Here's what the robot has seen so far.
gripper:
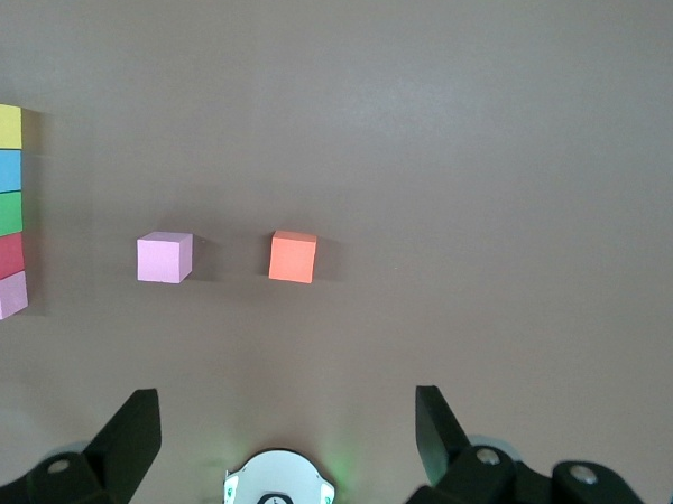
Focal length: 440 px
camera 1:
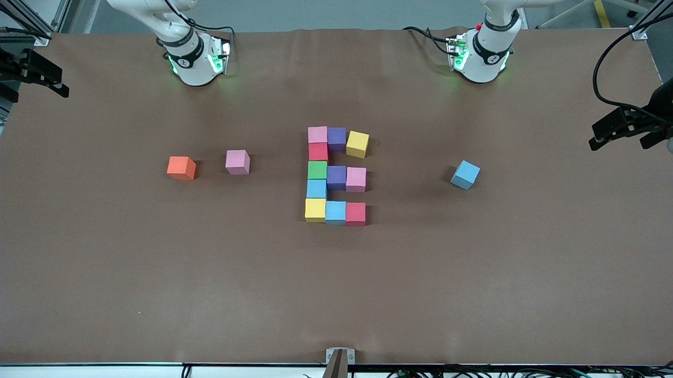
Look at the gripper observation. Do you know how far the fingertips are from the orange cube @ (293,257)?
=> 0.447 m
